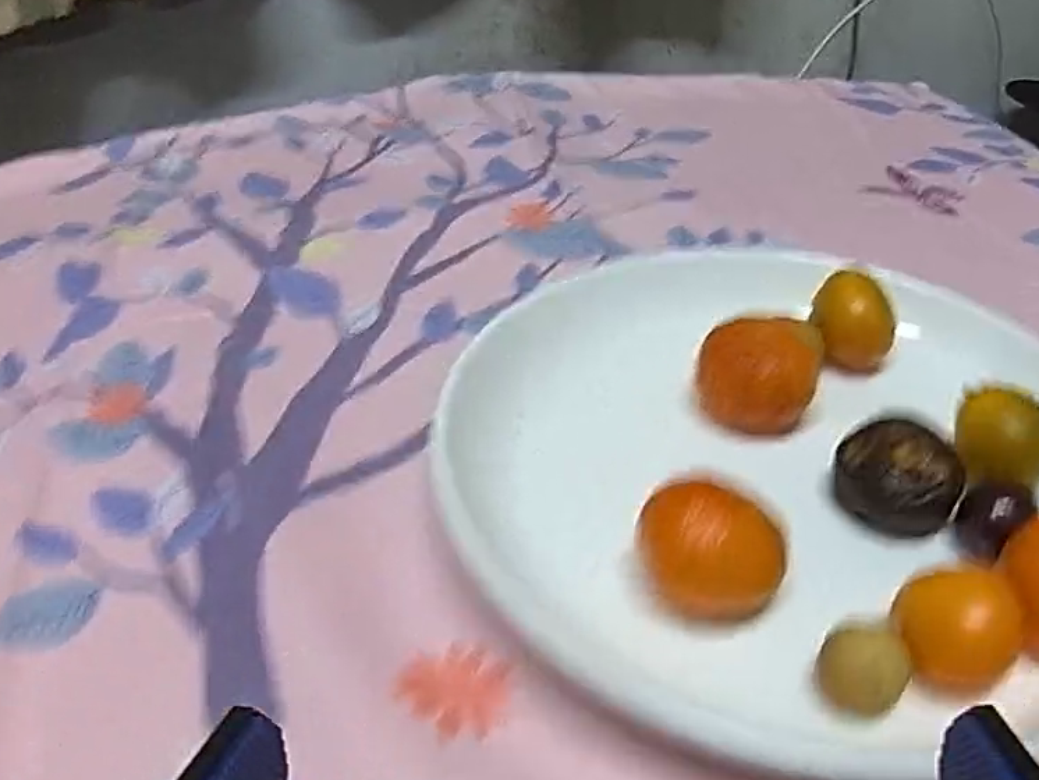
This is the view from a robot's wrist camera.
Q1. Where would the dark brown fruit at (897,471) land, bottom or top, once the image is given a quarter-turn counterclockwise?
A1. top

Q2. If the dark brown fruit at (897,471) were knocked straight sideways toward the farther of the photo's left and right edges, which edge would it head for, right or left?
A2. left

